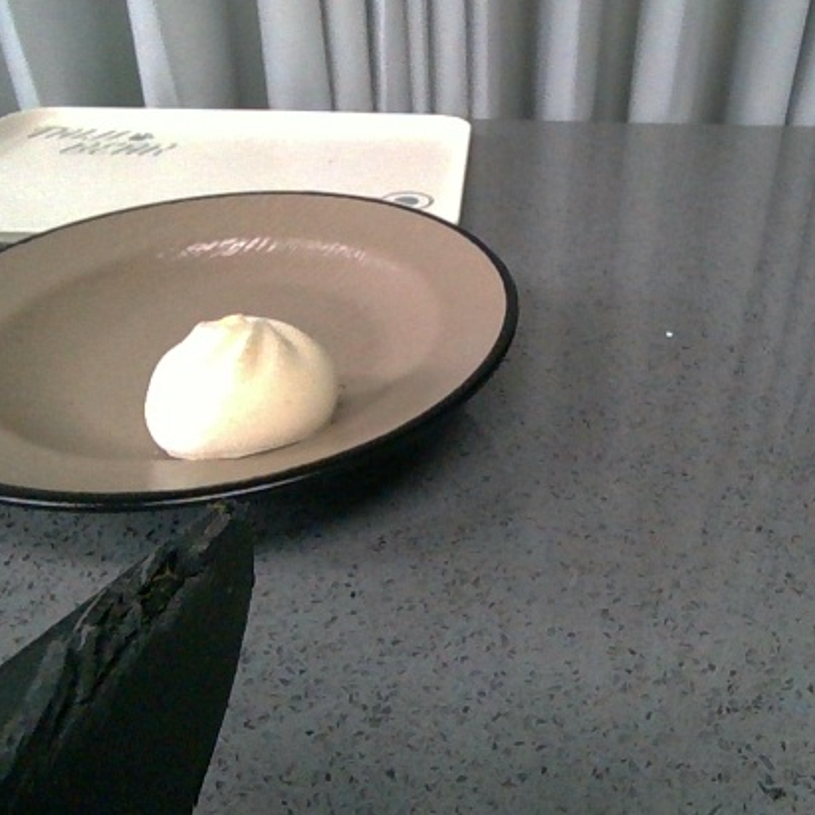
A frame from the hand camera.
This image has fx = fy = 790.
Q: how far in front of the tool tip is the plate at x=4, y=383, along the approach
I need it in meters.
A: 0.154 m
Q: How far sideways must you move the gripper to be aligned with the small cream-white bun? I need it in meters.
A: left: 0.079 m
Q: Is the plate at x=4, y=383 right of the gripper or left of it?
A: left
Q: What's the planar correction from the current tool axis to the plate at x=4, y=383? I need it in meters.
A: left: 0.179 m, down: 0.077 m
